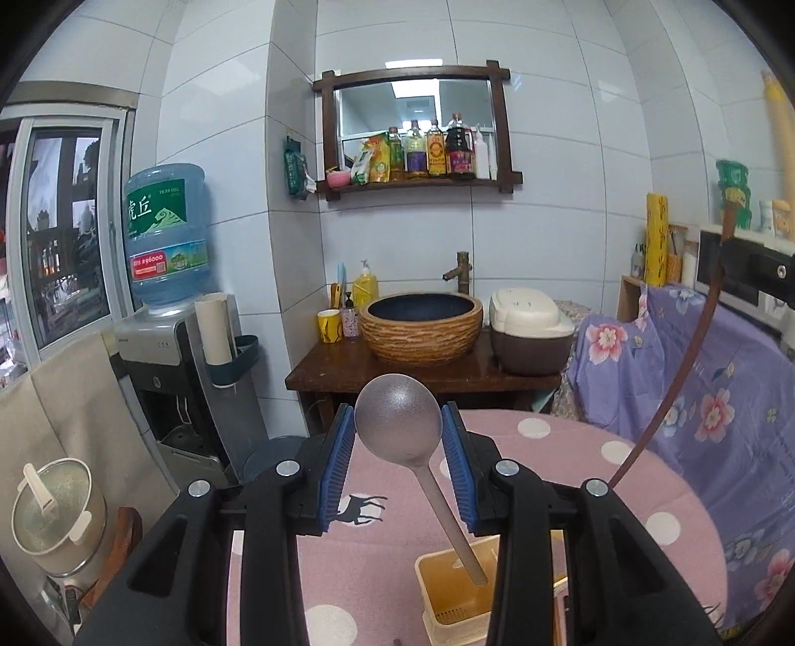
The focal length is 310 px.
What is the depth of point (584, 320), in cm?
82.2
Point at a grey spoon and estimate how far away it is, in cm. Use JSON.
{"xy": [398, 417], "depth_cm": 11.9}
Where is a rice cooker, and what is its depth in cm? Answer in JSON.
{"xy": [529, 333], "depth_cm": 70.0}
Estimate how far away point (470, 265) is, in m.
1.080
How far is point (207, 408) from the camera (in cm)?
70.6
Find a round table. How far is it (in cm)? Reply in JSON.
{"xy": [572, 447], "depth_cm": 48.9}
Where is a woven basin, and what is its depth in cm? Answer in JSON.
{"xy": [420, 328], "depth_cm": 78.8}
